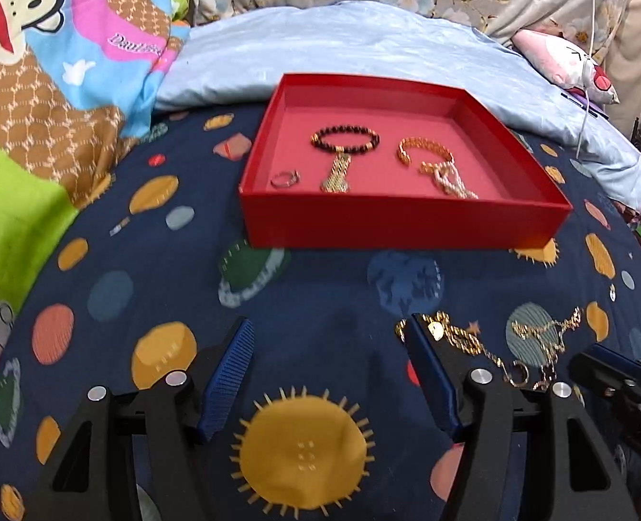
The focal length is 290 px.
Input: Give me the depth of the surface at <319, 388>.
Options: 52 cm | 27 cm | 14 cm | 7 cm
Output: 14 cm
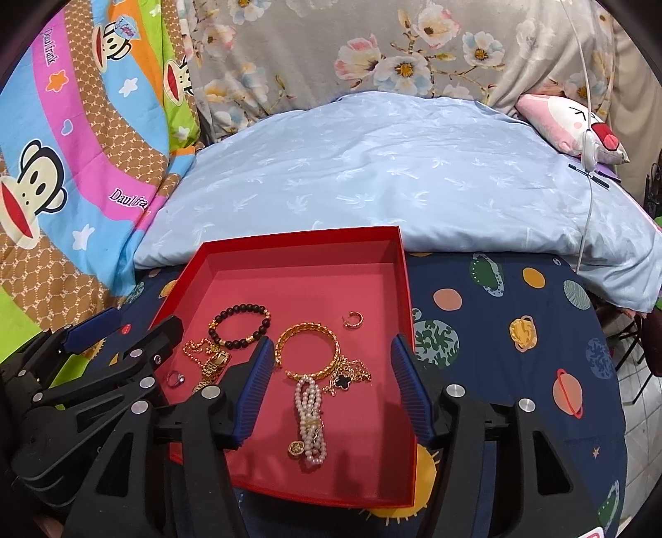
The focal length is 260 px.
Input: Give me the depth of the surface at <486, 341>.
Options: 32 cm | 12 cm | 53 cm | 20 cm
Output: 20 cm
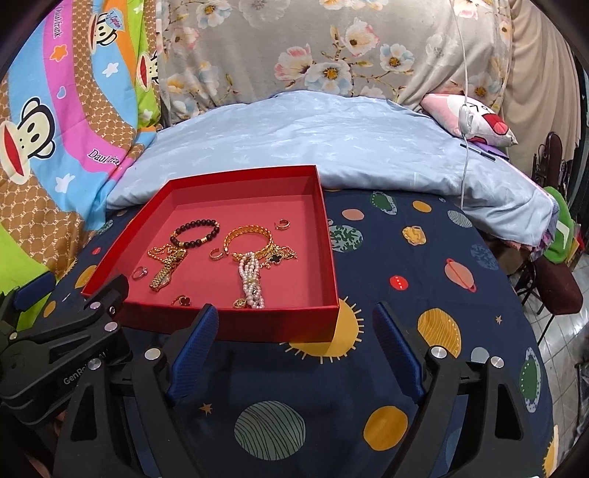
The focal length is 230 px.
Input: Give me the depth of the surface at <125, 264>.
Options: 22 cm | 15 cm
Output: 22 cm
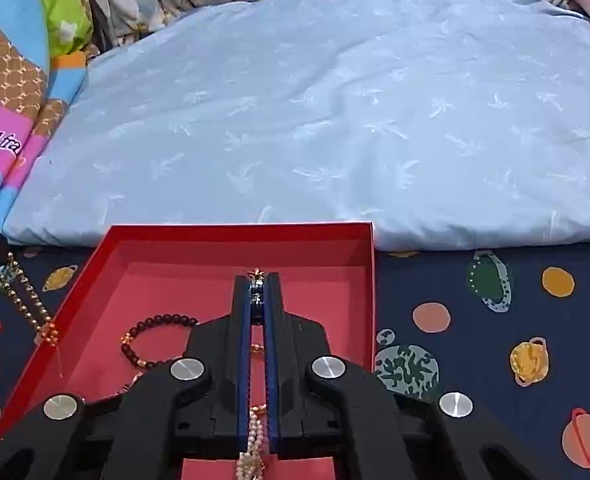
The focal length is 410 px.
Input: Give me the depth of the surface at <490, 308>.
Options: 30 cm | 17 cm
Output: 30 cm
